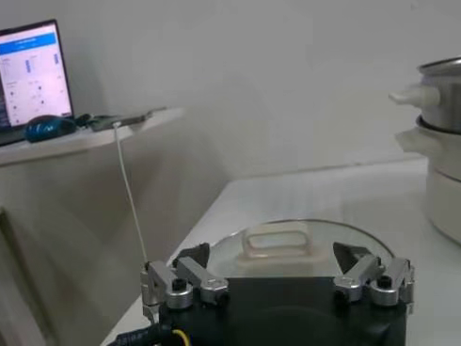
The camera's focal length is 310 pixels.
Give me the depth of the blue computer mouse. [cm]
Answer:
48.2 cm
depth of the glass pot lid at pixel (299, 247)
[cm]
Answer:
39.2 cm
